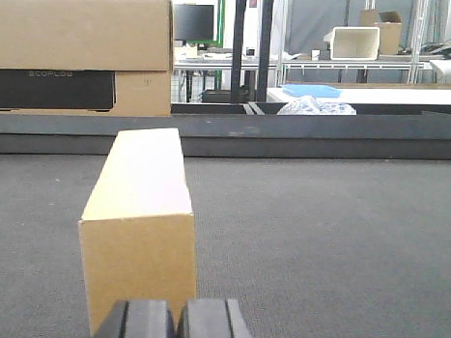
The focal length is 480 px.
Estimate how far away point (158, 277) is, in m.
0.223
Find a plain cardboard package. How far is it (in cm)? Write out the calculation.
Pixel: (140, 222)
Endpoints: (79, 234), (194, 221)
Span in pixels = √((194 - 79)² + (234 - 221)²) = 116 px
Physical span ≈ 5.2 cm
Distance = focal length × physical span / span in pixels = 480 × 5.2 / 116 = 21.5 cm
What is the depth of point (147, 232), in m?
0.216
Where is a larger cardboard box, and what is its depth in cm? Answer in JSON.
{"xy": [44, 52], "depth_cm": 89.7}
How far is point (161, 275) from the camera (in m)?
0.223
